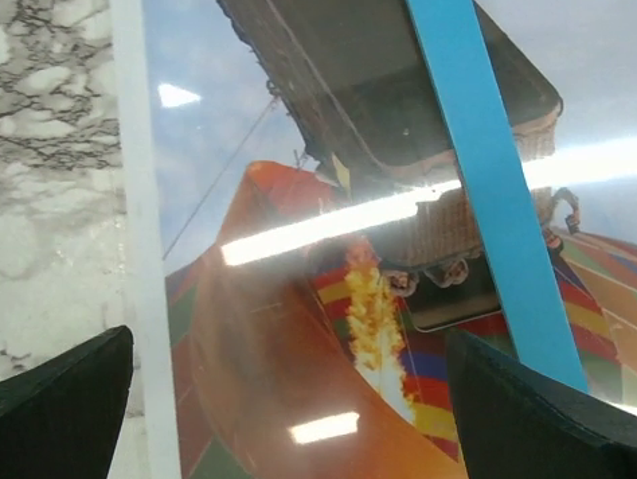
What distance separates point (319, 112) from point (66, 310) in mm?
153

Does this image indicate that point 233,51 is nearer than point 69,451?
No

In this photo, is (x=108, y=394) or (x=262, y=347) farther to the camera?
(x=262, y=347)

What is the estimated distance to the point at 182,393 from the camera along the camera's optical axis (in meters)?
0.249

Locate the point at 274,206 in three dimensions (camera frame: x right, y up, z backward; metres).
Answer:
(-0.020, 0.015, -0.248)

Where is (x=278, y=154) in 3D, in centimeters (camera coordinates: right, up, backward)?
(-1.8, 3.9, -24.8)

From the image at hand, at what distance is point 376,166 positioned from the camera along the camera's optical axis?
240 millimetres

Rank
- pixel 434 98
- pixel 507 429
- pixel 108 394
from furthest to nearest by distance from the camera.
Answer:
pixel 434 98 > pixel 108 394 > pixel 507 429

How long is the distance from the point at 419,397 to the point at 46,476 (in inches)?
7.13

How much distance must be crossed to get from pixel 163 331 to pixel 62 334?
0.050 metres

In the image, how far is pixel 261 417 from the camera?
0.811 feet

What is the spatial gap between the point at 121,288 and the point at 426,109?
16.4 cm

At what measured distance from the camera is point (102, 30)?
0.249 m

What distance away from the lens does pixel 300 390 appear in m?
0.247

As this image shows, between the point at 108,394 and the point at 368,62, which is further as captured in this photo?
the point at 368,62

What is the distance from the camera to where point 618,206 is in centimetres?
24.4

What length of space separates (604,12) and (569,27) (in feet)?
0.056

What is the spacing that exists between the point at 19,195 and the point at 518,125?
23.5 cm

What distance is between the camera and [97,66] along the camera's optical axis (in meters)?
0.250

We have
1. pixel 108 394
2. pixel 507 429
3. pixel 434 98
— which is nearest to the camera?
pixel 507 429

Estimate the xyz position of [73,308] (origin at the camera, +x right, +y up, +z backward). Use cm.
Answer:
(-11.9, -3.4, -25.2)

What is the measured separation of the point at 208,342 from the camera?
249 millimetres

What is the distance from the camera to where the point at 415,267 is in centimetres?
24.3
